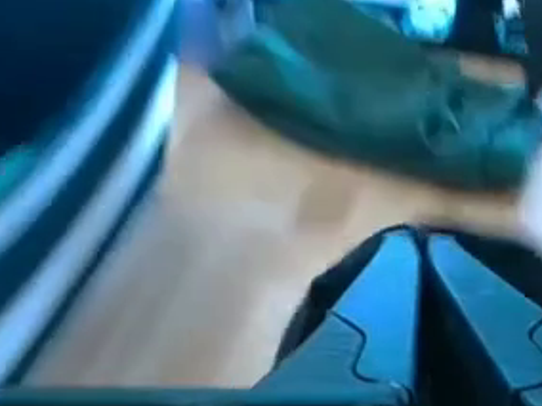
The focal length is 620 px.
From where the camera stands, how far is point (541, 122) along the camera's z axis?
1.851ft

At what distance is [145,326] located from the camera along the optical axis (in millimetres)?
493

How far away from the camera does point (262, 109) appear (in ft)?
2.085

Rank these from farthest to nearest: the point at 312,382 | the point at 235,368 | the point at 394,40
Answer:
the point at 394,40
the point at 235,368
the point at 312,382

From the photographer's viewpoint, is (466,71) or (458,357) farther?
(466,71)

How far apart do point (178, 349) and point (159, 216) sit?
14.0cm

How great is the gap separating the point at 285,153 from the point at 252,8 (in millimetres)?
194

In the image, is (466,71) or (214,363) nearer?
(214,363)

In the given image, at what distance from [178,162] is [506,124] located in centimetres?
31.6

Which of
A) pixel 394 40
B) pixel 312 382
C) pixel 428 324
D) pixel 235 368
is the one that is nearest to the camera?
pixel 312 382

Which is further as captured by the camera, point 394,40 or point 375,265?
point 394,40

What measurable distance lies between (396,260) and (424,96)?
1.708 feet

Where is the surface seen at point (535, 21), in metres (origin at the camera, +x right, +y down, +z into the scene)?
(0.156, -0.107, 0.342)

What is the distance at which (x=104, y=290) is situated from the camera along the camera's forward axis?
20.48 inches

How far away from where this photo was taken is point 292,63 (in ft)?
2.033

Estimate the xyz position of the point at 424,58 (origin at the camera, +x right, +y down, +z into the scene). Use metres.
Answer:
(0.161, -0.152, 0.624)

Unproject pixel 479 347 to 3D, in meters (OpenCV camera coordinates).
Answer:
(0.023, 0.016, 0.068)

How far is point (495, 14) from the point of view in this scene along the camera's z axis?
2.133 feet

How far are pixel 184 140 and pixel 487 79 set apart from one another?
33.8 cm

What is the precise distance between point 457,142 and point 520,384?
0.513m

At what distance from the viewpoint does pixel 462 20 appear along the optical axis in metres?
0.675

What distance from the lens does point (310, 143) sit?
24.18 inches

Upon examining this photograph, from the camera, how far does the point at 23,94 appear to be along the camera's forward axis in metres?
0.582
